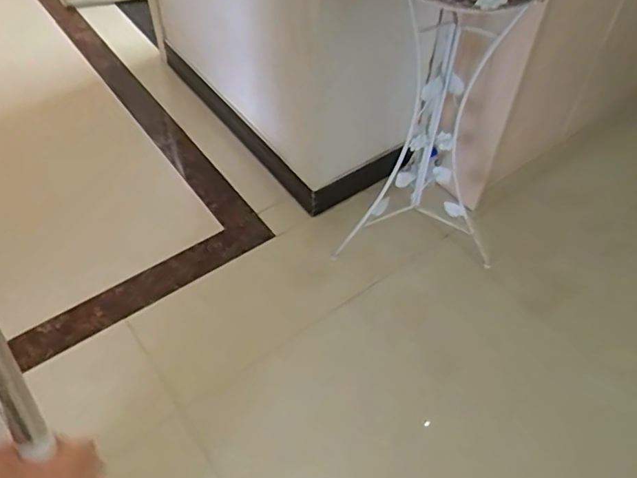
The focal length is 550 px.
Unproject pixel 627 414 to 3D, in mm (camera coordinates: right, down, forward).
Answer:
(662, 376, 1191)

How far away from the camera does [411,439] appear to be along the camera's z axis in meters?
1.190

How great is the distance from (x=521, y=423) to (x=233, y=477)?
1.995 feet

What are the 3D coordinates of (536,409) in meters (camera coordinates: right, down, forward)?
(0.468, 0.364, 1.195)

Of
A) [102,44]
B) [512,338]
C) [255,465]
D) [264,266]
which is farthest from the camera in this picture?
[102,44]

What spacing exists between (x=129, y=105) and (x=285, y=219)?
0.697 metres

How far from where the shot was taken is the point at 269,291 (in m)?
1.371

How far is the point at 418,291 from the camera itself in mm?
1370

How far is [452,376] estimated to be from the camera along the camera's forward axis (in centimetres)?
125.4

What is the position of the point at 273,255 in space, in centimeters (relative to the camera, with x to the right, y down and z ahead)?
(-11.5, 4.1, 143.0)

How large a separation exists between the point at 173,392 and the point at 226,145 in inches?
31.96

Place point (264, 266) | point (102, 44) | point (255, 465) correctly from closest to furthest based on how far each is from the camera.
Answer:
point (255, 465) < point (264, 266) < point (102, 44)

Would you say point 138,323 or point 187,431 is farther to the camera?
point 138,323

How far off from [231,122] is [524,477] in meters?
1.229

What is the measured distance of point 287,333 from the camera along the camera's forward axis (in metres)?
1.315

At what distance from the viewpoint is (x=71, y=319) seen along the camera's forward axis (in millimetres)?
1290

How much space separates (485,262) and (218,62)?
3.088 feet

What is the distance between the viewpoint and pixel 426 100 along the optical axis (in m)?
1.249

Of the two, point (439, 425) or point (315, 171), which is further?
point (315, 171)

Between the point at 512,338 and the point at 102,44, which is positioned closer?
the point at 512,338

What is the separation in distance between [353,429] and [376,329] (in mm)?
234

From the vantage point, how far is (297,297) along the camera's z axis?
136.1 centimetres

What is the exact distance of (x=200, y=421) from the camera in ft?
3.865
